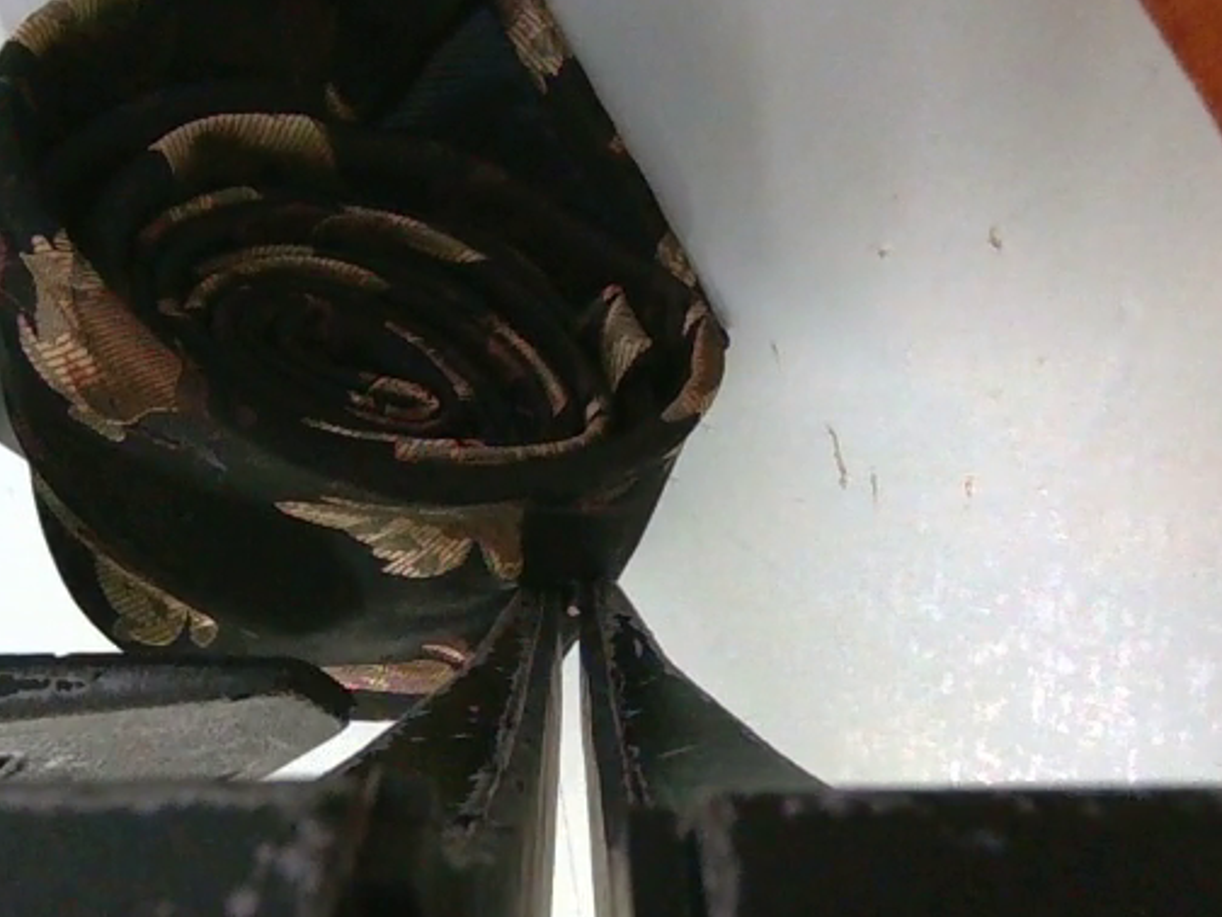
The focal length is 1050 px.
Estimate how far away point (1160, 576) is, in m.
0.131
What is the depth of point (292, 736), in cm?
12.9
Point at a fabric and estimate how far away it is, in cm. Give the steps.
Location: (367, 338)
Opposite edges: (30, 461), (616, 133)
Size in pixels = √((616 − 30)² + (461 − 133)²) = 672 px
Actual size ≈ 8.8 cm
Distance = focal length × actual size / size in pixels = 1050 × 8.8 / 672 = 13.8 cm
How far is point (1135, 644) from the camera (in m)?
0.137
